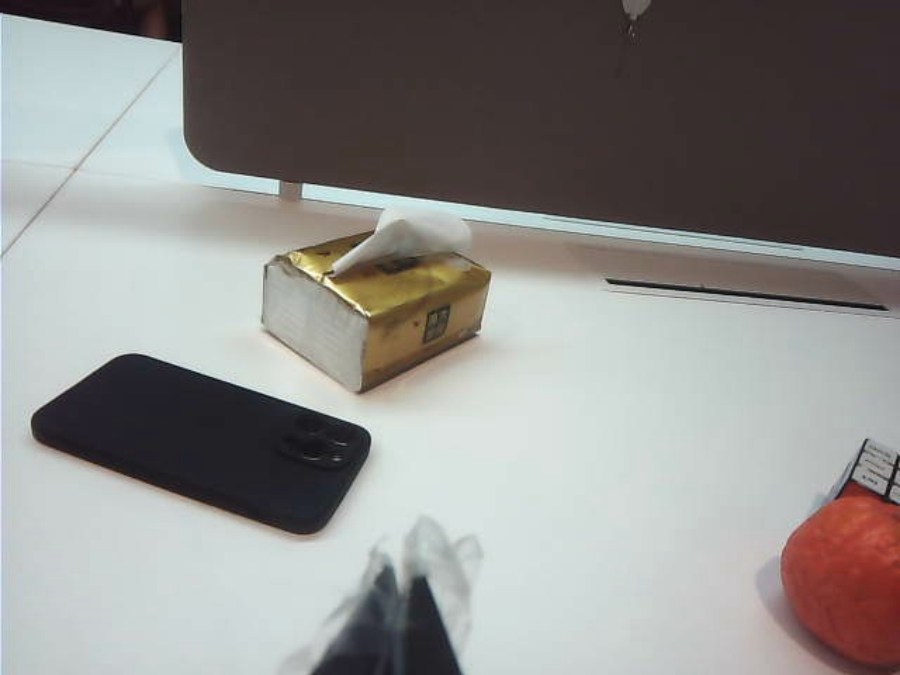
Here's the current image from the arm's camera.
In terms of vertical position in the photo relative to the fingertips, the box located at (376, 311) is further up.
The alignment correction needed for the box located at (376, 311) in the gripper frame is 4.6 cm to the left and 9.4 cm down.
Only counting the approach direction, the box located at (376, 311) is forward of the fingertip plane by 28.3 cm.
